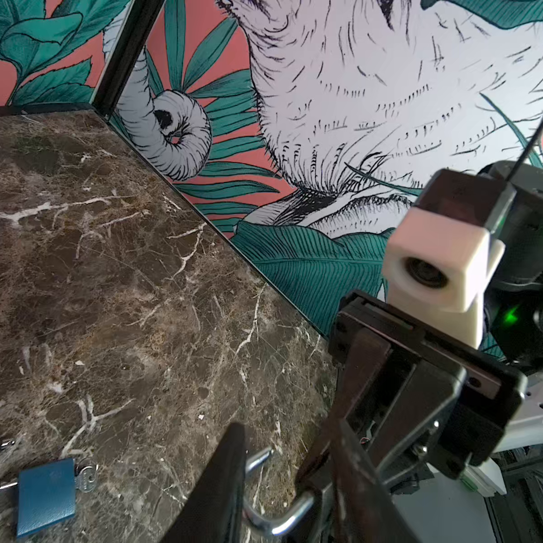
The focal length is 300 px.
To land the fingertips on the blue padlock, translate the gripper 200 mm left, 187 mm down and 94 mm forward.
